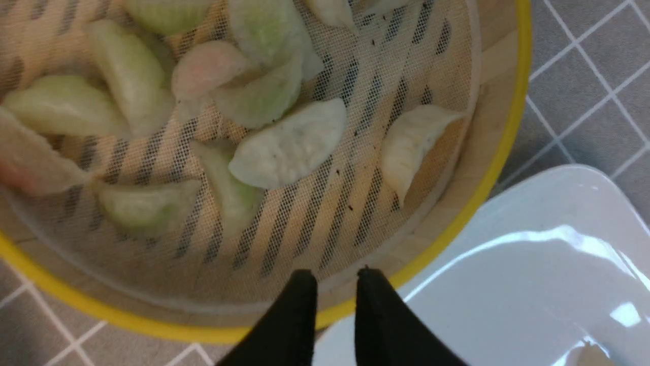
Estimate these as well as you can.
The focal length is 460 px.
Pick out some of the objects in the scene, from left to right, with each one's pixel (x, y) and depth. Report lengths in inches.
1. pale green dumpling: [75, 105], 7.9 in
2. pale green dumpling: [134, 74], 8.0 in
3. pale green dumpling: [150, 211], 8.2 in
4. pale green dumpling: [164, 54], 8.6 in
5. yellow-rimmed mesh basket: [193, 283], 8.1 in
6. pale green dumpling: [238, 203], 8.4 in
7. pale green dumpling: [254, 101], 8.4 in
8. pale green dumpling: [269, 32], 8.5 in

